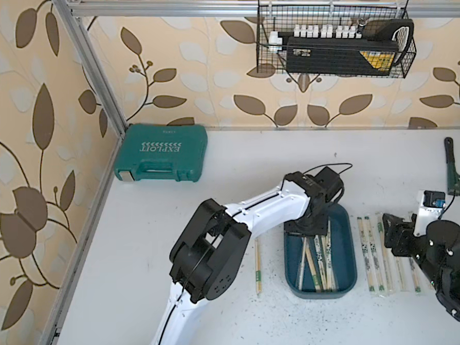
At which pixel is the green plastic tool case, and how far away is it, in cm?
(176, 152), 111.0 cm
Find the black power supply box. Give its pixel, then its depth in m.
(306, 56), 0.851 m
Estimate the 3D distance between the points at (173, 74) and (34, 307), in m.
0.680
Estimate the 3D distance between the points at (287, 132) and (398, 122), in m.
0.364
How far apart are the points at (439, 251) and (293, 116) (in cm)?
70.8
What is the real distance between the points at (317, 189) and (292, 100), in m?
0.522
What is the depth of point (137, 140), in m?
1.168
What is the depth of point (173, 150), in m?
1.111
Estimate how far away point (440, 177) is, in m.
1.110
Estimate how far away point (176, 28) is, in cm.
99.3
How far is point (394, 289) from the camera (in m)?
0.896
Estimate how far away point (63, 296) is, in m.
0.941
